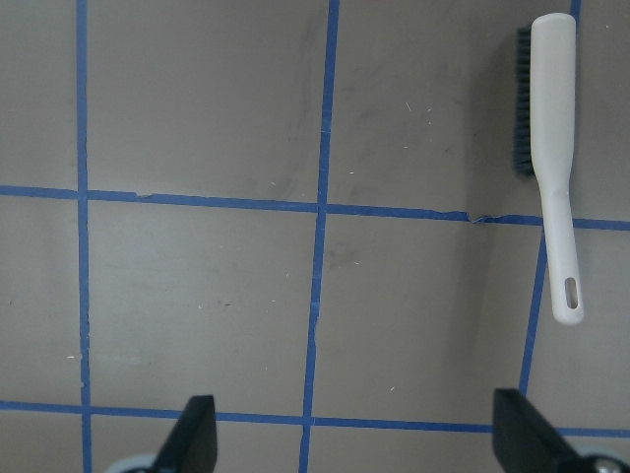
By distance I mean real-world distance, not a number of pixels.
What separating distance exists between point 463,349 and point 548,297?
106mm

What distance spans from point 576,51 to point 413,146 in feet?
0.594

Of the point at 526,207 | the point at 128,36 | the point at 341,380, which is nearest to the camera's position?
the point at 128,36

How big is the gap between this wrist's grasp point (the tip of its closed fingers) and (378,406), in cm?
37.4

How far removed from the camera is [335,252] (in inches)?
18.75

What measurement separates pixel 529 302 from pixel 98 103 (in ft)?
1.593

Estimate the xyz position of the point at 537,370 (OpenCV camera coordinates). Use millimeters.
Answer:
(244, 145, 501)

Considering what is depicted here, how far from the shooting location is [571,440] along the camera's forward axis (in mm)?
518

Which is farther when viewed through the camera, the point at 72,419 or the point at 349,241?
the point at 72,419

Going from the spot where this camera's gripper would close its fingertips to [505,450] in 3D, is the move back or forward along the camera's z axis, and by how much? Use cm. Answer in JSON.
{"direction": "back", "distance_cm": 2.4}

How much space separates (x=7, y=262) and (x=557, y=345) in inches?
23.32

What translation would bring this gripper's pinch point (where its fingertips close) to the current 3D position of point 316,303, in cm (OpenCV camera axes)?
(-1.2, 1.1, 32.5)

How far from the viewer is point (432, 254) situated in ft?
1.567

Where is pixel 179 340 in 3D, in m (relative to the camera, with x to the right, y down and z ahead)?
(-0.147, 0.110, 0.491)

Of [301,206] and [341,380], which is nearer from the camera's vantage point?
[301,206]

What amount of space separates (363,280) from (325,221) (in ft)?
0.245

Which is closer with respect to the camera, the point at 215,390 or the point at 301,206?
the point at 301,206

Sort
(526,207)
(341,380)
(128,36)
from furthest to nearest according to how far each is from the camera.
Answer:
(341,380) → (526,207) → (128,36)

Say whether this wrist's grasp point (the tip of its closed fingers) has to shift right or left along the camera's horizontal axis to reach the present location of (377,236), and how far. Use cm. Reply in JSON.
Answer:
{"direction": "right", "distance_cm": 5.1}

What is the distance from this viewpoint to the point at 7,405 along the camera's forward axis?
0.502m

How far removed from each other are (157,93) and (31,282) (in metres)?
0.239

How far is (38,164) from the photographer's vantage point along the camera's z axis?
457 mm

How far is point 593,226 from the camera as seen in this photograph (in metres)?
0.474

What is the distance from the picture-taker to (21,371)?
0.495 meters

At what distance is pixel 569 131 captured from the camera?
410mm

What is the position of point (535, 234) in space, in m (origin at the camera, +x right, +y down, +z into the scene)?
(0.228, -0.004, 0.475)

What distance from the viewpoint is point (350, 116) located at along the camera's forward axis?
45.3 cm
